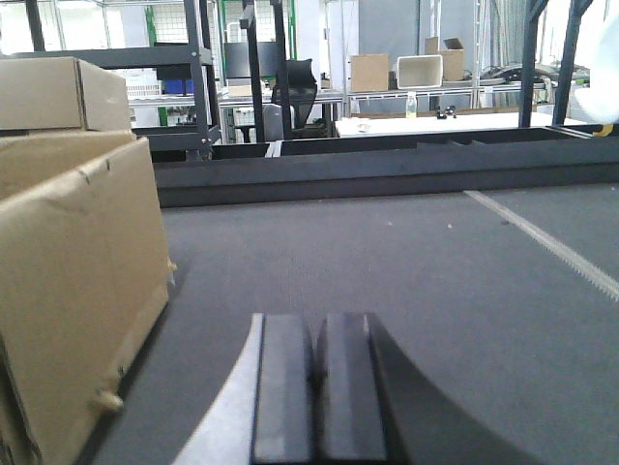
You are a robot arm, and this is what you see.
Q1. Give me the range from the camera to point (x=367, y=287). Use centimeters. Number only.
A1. 56.4

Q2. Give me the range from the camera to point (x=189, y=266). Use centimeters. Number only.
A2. 65.1

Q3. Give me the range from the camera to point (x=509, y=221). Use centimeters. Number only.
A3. 75.6

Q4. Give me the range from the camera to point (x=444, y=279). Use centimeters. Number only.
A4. 57.6

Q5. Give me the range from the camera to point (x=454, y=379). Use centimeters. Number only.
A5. 40.2

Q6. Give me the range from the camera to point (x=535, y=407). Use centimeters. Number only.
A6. 36.7

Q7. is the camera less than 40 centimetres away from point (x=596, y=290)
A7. No

